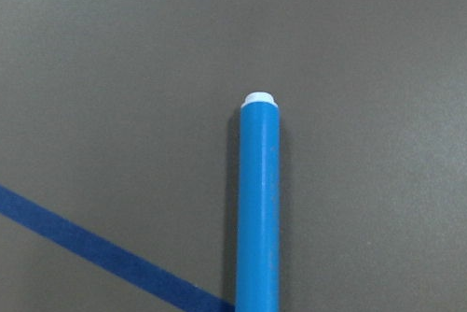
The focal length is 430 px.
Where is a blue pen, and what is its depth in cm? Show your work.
Location: (257, 279)
Edges: (237, 237), (277, 238)
Apparent span = sqrt((277 - 237)^2 + (238 - 237)^2) = 40 px
Actual span ≈ 1.4 cm
Depth = focal length * actual span / apparent span = 430 * 1.4 / 40 = 15.1 cm
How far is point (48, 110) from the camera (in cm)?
19.0
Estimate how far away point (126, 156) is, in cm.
18.1
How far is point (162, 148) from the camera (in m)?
0.182
